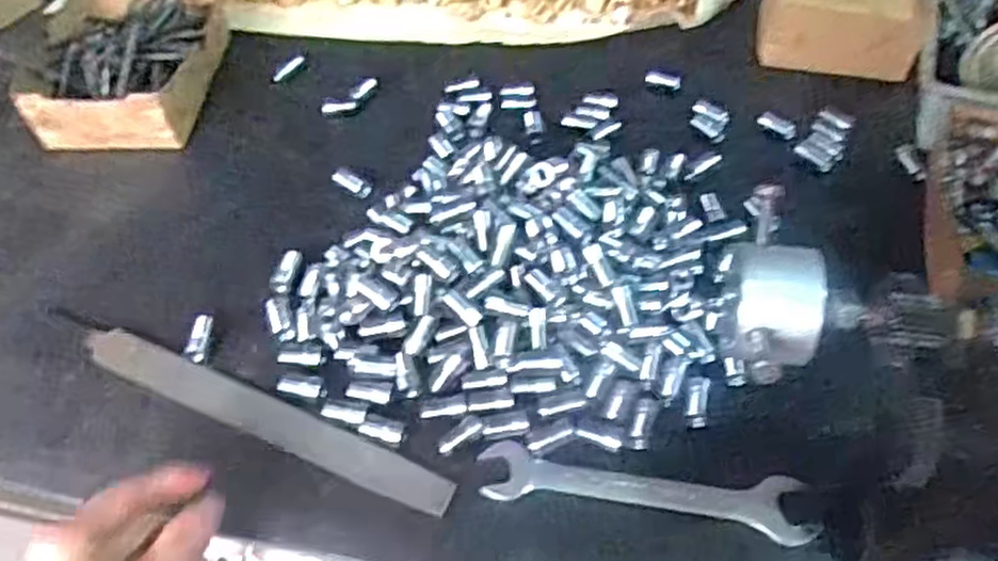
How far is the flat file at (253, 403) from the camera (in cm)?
46.9
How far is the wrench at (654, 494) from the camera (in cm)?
42.7
